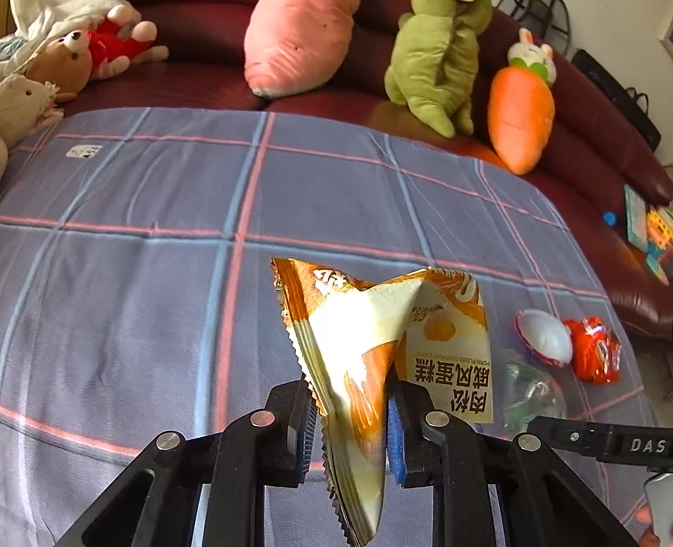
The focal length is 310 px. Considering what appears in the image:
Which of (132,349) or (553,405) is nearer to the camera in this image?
(132,349)

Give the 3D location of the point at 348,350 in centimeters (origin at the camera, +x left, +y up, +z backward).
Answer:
(-0.4, -2.3, -9.3)

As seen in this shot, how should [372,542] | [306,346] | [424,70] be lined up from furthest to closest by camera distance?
[424,70]
[372,542]
[306,346]

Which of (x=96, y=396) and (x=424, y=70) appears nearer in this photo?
(x=96, y=396)

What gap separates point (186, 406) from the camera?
0.146 metres

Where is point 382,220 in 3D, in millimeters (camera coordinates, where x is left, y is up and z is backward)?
(-44, 51, -290)

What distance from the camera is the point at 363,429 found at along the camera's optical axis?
0.083m

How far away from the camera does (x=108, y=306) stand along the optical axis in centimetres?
16.5

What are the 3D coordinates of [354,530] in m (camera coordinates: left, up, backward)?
(-0.005, -0.081, -0.072)

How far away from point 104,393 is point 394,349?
167 millimetres

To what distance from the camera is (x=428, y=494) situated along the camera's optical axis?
5.75 inches

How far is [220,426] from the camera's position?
0.476 feet

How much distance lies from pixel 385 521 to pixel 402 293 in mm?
137

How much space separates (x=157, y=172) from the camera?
25.5cm

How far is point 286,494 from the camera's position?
131mm

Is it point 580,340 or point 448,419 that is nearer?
point 448,419

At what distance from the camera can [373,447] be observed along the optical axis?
0.269ft

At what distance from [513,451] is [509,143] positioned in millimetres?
912

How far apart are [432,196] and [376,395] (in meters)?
0.309

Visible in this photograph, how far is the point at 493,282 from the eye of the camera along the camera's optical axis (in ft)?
0.920

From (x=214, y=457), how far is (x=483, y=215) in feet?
1.275

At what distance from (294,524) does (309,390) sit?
102 mm

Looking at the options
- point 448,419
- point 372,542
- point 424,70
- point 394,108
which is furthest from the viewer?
point 394,108
